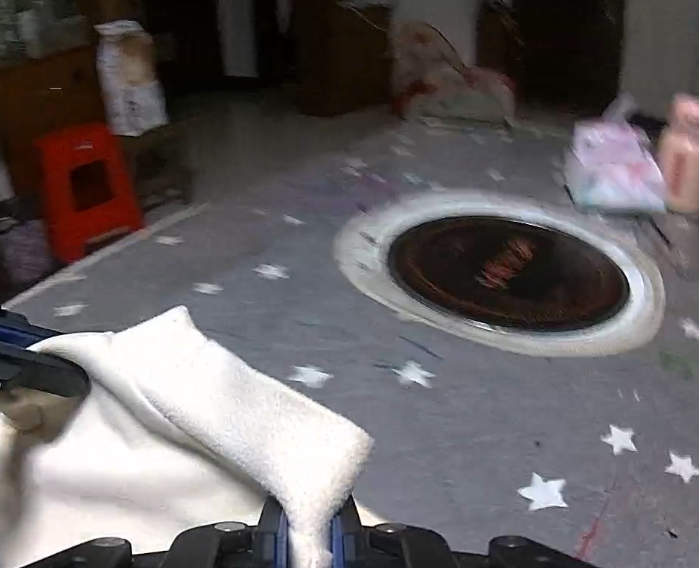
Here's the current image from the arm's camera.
Looking at the spot at pixel x=51, y=257 and the spot at pixel x=482, y=551, what sits nearer the lens is the spot at pixel x=482, y=551.
The distance between the camera and the spot at pixel x=508, y=320 comes out to 43.1 cm.
The picture puts the spot at pixel x=16, y=301 at a depth of 46.4 cm.
Of the spot at pixel x=252, y=31 and the spot at pixel x=439, y=187, the more distant from the viewpoint is the spot at pixel x=252, y=31.
The vector from the spot at pixel x=482, y=551 to the spot at pixel x=508, y=320 has a length of 22.2 cm.
